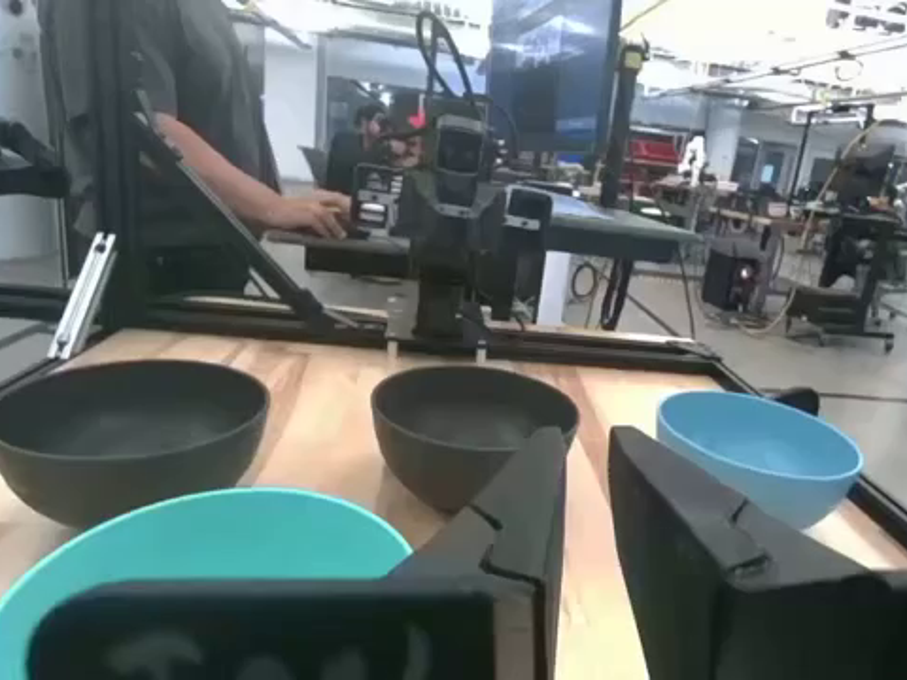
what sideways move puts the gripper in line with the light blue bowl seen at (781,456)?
Right by 19.9 centimetres.

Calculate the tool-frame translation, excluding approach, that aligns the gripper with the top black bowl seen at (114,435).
Left by 28.8 centimetres and down by 14.6 centimetres.

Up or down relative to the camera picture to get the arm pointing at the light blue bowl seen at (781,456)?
Down.

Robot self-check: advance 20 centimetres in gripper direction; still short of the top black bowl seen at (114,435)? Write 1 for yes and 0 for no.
1

